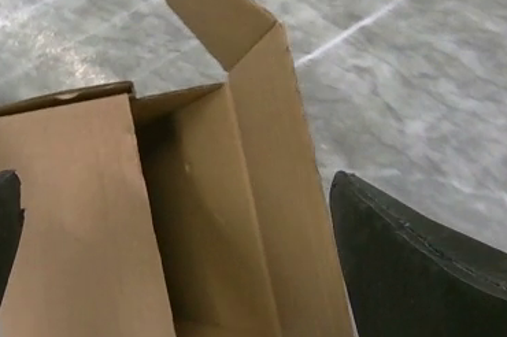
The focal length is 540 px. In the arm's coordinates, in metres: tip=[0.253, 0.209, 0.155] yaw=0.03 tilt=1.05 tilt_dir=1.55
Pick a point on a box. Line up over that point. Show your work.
Box: at (176, 204)
Where the gripper would land: (164, 197)
Offset right in the image ≈ 0.006 m
Offset up in the image ≈ -0.003 m
Image right, in the arm's axes = (cos(yaw), sin(yaw)) = (cos(0.03), sin(0.03)) = (1.000, 0.030)
Image up, in the arm's axes = (-sin(yaw), cos(yaw)) = (-0.030, 1.000)
Move = offset right × image right + offset up × image up = 0.006 × (1.000, 0.030) + (-0.003) × (-0.030, 1.000) = (0.006, -0.003) m
New position = tip + move = (0.253, 0.209) + (0.006, -0.003) = (0.259, 0.206) m
Distance to move = √(0.006² + (-0.003)²) = 0.007 m
Lined up already (within 0.02 m)? 0.007 < 0.02, so yes
